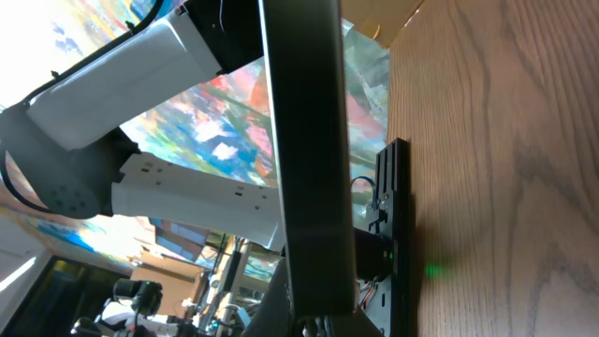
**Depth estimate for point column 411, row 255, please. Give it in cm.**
39.7 centimetres

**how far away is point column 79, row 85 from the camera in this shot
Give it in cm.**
25.3 centimetres

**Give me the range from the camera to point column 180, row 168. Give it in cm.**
35.1 centimetres

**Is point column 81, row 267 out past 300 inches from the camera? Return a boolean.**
false

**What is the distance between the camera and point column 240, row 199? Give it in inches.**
13.7 inches

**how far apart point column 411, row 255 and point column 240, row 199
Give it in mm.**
234 millimetres

